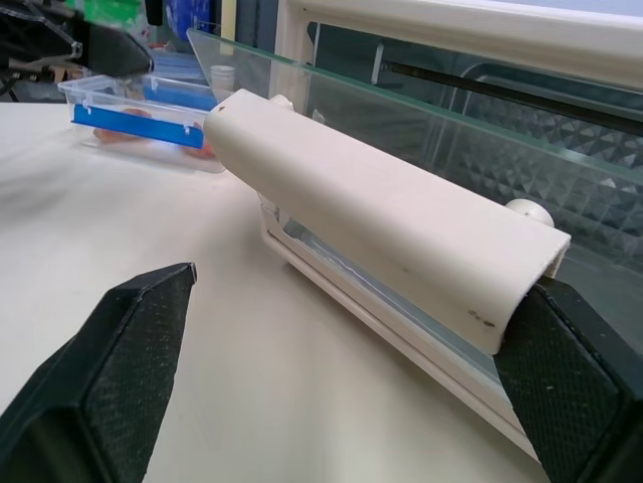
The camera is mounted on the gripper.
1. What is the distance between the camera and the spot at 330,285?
Around 9.9 in.
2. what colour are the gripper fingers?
Black
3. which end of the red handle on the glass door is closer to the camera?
The handle isn't red, it's white, and its right end is closer to the camera.
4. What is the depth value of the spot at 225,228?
About 14.1 in.
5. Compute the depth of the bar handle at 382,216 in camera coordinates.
Somewhere near 3.8 in.
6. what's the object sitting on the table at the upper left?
It's a clear plastic container with blue clips.
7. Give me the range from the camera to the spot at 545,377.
Its depth is about 2.8 in.
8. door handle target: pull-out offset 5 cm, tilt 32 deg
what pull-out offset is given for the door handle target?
The pull-out offset is 5 cm.
